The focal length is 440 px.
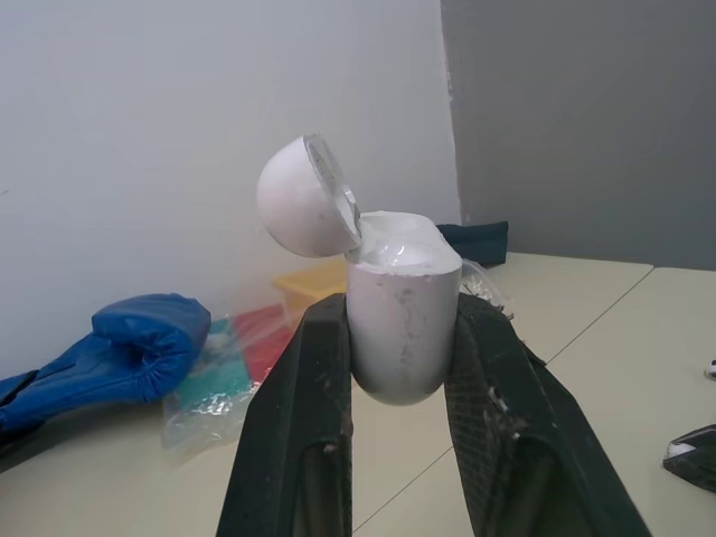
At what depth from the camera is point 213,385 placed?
44.2 cm

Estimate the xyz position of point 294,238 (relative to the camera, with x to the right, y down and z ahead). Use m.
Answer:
(-0.011, -0.006, 0.075)

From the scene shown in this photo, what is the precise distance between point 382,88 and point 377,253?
77.1 cm

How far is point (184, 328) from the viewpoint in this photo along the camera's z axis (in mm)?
439

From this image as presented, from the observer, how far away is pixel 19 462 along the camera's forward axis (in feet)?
1.296

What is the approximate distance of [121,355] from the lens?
0.436 meters

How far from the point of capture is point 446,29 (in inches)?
34.85

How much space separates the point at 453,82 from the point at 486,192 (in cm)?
24.0

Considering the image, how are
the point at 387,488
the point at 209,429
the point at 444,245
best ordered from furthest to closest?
1. the point at 209,429
2. the point at 387,488
3. the point at 444,245

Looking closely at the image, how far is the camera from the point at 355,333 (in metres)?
0.081

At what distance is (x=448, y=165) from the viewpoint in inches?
34.47

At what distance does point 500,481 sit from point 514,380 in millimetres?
14

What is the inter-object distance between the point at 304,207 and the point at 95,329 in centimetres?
44.7

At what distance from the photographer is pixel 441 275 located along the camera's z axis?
0.074 metres

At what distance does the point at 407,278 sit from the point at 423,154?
2.649ft

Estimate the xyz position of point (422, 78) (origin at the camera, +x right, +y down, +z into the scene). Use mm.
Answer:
(116, -366, 826)

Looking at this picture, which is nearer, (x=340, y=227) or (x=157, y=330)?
(x=340, y=227)

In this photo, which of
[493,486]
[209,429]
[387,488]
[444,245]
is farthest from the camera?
[209,429]

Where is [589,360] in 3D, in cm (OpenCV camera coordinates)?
(20.9, 8.2, 40.0)

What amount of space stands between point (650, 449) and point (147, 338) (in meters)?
0.422

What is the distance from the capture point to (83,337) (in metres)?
0.516

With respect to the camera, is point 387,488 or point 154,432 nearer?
point 387,488

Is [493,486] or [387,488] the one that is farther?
[387,488]
